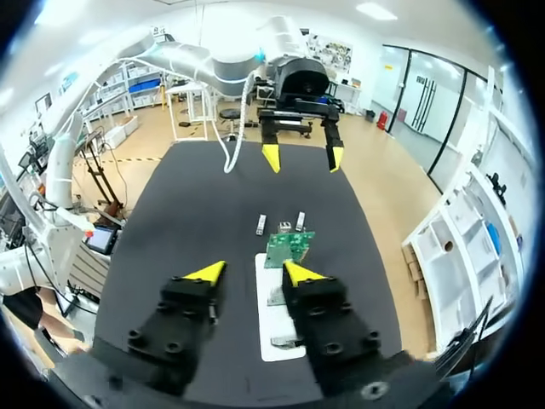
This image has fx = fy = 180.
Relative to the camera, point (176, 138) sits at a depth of 216.0cm.
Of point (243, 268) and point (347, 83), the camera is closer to point (243, 268).
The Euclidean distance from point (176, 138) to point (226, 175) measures 205.0cm.
